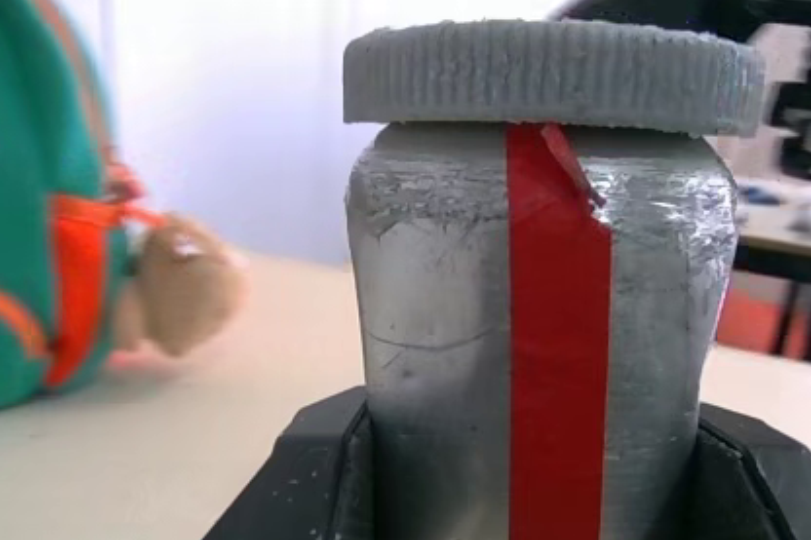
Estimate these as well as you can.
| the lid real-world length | 4.2 centimetres. |
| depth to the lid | 7.0 centimetres. |
